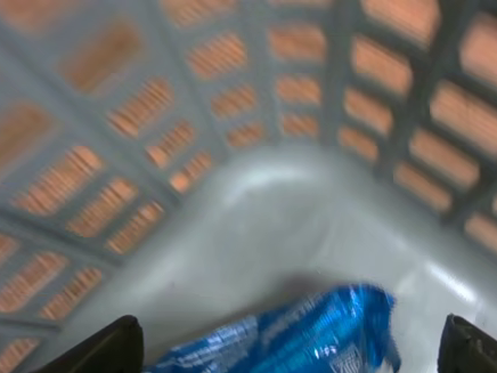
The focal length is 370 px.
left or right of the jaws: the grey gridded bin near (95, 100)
left
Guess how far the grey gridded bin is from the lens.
about 0.110 meters
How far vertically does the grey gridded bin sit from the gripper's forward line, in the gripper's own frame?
up: 0.052 meters
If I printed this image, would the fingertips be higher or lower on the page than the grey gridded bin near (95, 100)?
lower
